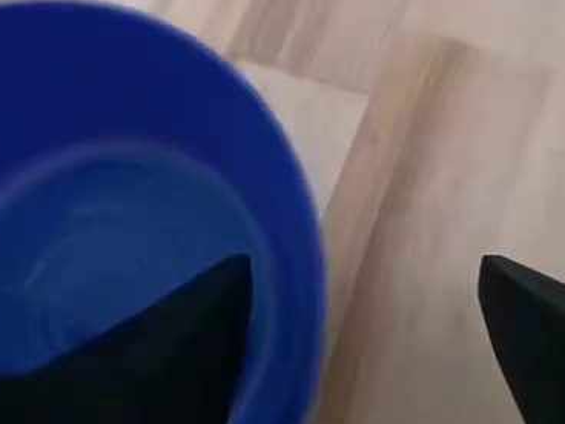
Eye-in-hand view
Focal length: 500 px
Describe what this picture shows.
A close view of a blue bowl on a light wooden surface, with two dark gripper fingers reaching in from the bottom and right edges.

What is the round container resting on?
The blue bowl is resting on a wooden surface.

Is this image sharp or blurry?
Somewhat blurry

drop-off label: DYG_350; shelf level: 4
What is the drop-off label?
The drop-off label is DYG_350.

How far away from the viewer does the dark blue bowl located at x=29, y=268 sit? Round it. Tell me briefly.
14cm from the camera.

